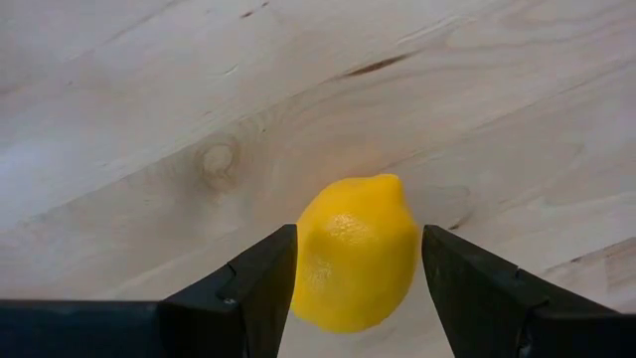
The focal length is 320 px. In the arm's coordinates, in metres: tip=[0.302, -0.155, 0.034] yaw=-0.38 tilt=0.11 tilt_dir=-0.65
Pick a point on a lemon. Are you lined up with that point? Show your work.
Lemon: at (359, 232)
Where the gripper would land: (348, 231)
Gap right in the image: about 0.004 m
Gap up in the image: about 0.001 m
Image right, in the arm's axes = (cos(yaw), sin(yaw)) = (cos(-0.38), sin(-0.38)) = (0.929, -0.371)
Image up, in the arm's axes = (-sin(yaw), cos(yaw)) = (0.371, 0.929)
Move = gap right * image right + gap up * image up = 0.004 * (0.929, -0.371) + 0.001 * (0.371, 0.929) = (0.004, -0.001) m
Goal = tip + move = (0.302, -0.155) + (0.004, -0.001) = (0.306, -0.156) m
Distance to move = sqrt(0.004^2 + (-0.001)^2) = 0.004 m
Lined up (within 0.02 m)? 0.004 < 0.02, so yes
